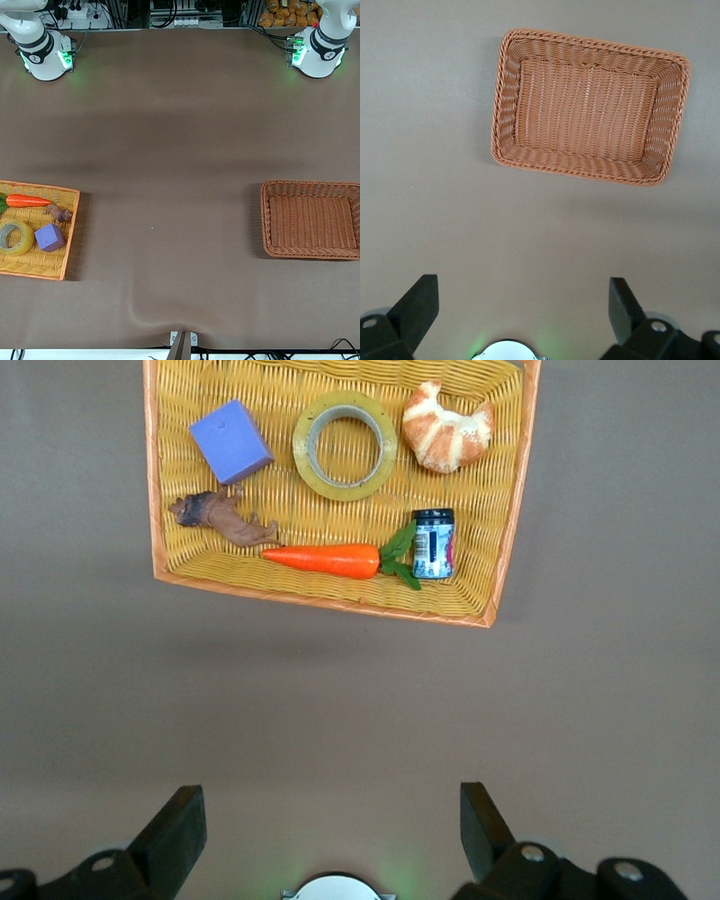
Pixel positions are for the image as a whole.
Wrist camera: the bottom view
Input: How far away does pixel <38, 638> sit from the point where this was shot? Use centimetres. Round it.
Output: 58 centimetres.
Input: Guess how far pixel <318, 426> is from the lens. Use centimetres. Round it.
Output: 48 centimetres.
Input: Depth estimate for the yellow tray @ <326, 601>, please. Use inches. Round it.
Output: 20 inches.
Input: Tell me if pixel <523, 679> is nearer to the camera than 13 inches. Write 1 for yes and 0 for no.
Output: 0
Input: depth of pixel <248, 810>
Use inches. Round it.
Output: 26 inches.
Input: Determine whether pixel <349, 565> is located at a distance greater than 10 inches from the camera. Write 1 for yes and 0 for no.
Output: 1
